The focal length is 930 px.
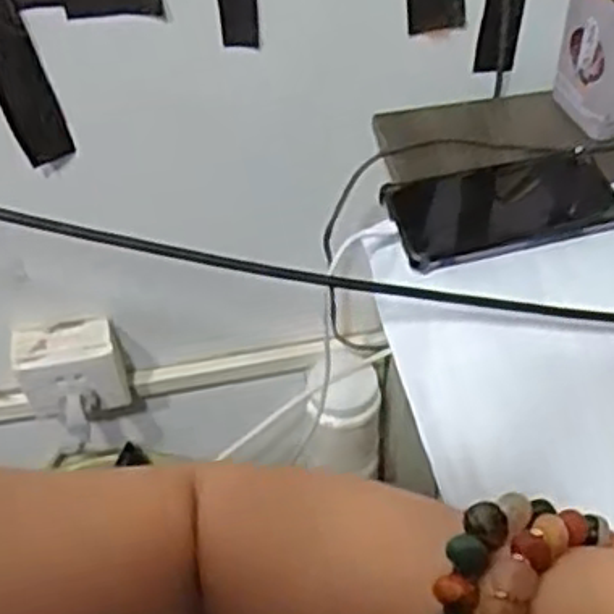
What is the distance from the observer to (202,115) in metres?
0.748

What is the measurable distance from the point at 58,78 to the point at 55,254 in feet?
0.576

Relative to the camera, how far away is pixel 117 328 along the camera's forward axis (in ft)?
3.025

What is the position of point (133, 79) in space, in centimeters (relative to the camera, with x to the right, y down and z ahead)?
(-12.5, -16.8, 71.6)

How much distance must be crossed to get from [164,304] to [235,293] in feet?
0.215

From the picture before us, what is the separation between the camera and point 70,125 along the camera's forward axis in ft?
2.413

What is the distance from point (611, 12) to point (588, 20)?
2.2 cm

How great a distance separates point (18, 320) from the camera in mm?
892

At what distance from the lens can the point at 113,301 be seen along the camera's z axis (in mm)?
890

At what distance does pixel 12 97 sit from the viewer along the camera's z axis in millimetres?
713

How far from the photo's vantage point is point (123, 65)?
70.6cm

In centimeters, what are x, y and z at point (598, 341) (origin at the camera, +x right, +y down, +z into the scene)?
(18.9, 2.3, 58.6)

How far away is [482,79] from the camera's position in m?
0.756

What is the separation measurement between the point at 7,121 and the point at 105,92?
2.92 inches

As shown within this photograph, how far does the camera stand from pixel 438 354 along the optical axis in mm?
616

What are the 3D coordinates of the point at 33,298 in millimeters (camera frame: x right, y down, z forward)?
(-237, -9, 877)
